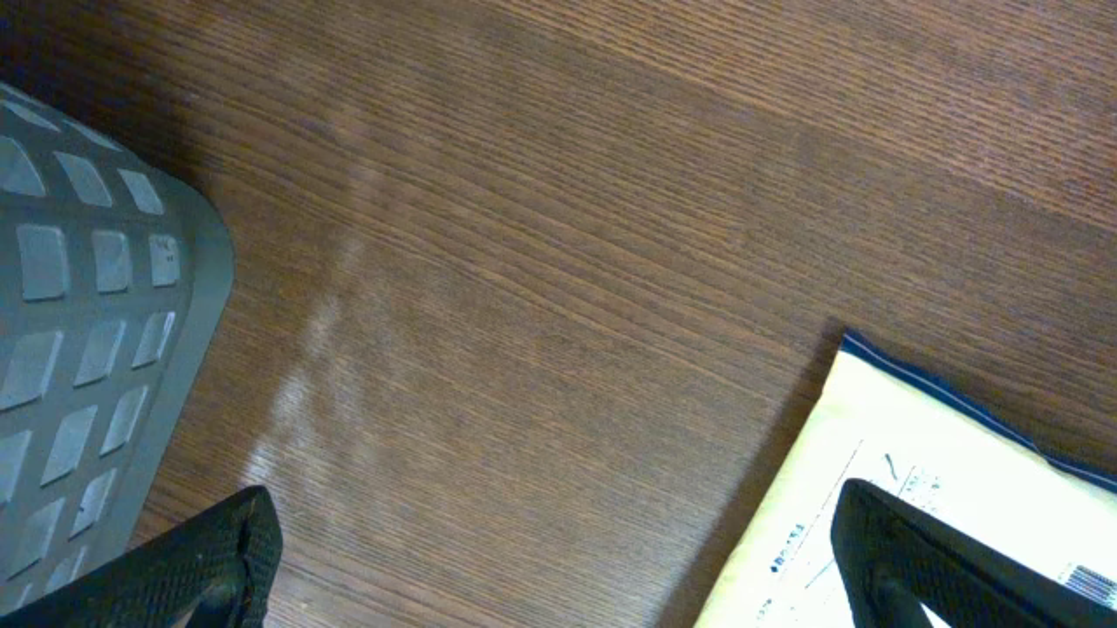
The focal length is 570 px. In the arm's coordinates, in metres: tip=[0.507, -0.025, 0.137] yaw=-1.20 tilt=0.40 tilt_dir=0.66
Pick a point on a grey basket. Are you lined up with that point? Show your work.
Grey basket: at (114, 236)
Where the gripper would land: (597, 370)
Error right in the image ≈ -0.148 m
Error up in the image ≈ 0.051 m
Image right, in the arm's axes = (cos(yaw), sin(yaw)) = (cos(-1.20), sin(-1.20)) = (0.362, -0.932)
Image up, in the arm's axes = (-sin(yaw), cos(yaw)) = (0.932, 0.362)
Move = error right × image right + error up × image up = -0.148 × (0.362, -0.932) + 0.051 × (0.932, 0.362) = (-0.006, 0.156) m
New position = tip + move = (0.507, -0.025) + (-0.006, 0.156) = (0.501, 0.131) m
Length of the move = √((-0.006)² + 0.156²) = 0.156 m
Lined up (within 0.02 m)? 0.156 ≥ 0.02, so no
